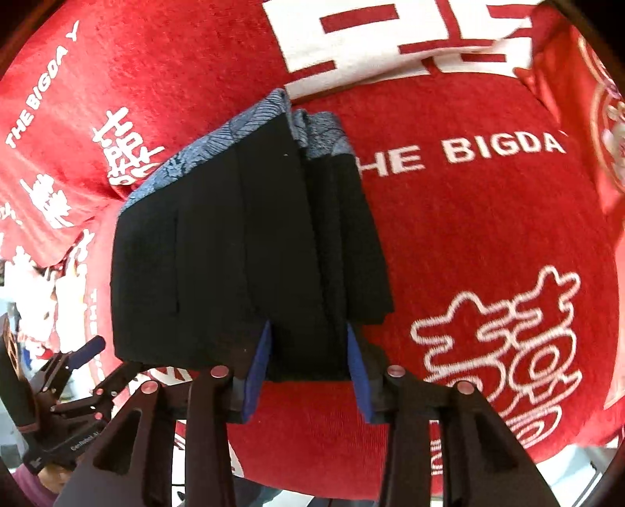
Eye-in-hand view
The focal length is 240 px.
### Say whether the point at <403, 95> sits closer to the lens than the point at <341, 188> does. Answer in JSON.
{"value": false}

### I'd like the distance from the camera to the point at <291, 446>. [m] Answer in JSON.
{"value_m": 0.182}

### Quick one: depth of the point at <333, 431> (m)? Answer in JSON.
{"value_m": 0.170}

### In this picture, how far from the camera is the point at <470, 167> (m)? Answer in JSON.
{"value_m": 0.157}

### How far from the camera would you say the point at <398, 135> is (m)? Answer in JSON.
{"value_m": 0.186}

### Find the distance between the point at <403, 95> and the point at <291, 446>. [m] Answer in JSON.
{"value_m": 0.370}

